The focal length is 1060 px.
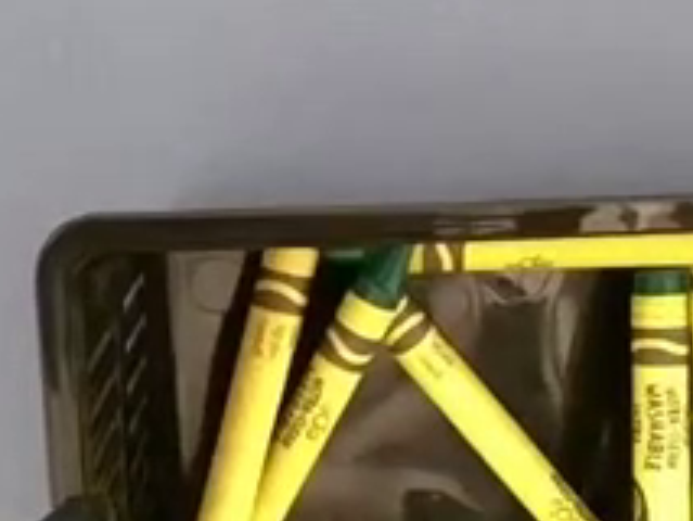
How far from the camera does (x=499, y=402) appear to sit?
7.70 inches

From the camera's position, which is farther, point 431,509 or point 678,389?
point 678,389

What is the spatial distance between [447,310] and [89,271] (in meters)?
0.080

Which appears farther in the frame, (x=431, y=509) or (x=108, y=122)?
(x=108, y=122)

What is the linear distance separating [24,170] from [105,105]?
0.056 feet

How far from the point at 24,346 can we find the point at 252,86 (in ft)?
0.193

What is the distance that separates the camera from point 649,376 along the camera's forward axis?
18.3cm

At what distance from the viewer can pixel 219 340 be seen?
18.1 centimetres

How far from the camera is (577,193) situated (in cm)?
18.9

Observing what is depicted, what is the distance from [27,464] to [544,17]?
116 mm

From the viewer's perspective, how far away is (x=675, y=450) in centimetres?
18.3

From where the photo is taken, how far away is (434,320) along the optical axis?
0.617 ft

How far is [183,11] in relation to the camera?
0.168 meters

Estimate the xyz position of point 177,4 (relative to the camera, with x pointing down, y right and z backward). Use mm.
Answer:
(-40, -27, -168)

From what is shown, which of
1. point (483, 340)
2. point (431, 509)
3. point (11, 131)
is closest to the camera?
point (431, 509)

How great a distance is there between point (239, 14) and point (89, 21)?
2.4 centimetres

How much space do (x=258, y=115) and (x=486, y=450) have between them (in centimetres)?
7.0

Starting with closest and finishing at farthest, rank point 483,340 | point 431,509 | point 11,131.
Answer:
1. point 431,509
2. point 11,131
3. point 483,340

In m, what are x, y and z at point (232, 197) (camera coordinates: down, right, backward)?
(-0.010, -0.020, -0.177)

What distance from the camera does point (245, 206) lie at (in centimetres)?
17.8

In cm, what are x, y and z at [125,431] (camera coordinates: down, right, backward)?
(2.6, -3.3, -15.5)

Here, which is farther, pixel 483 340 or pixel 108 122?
pixel 483 340

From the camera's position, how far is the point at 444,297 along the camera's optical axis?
18.8 cm
